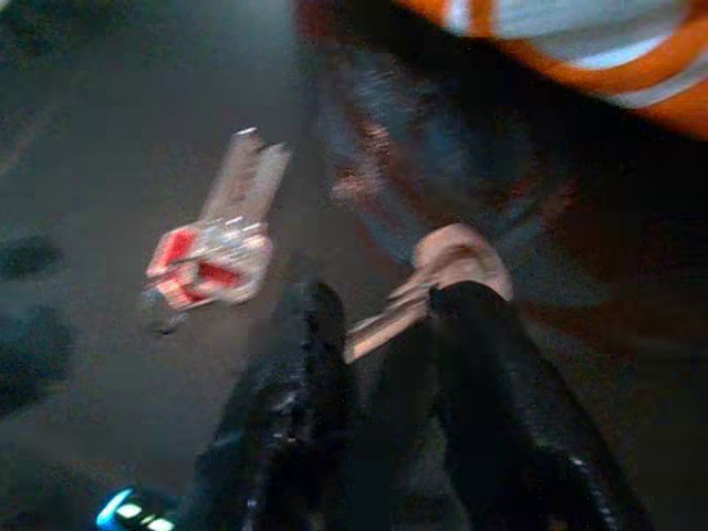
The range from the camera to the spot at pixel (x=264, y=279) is 135 millimetres.
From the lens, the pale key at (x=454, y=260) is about 130 millimetres away.
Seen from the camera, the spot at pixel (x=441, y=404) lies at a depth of 77 millimetres.
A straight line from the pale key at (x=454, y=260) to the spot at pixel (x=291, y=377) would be 77 millimetres long.
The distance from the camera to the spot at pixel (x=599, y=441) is 61 millimetres.
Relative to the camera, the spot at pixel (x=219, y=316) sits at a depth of 131 millimetres.
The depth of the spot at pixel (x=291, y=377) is 65 millimetres.
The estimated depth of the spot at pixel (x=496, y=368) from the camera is 68 millimetres.
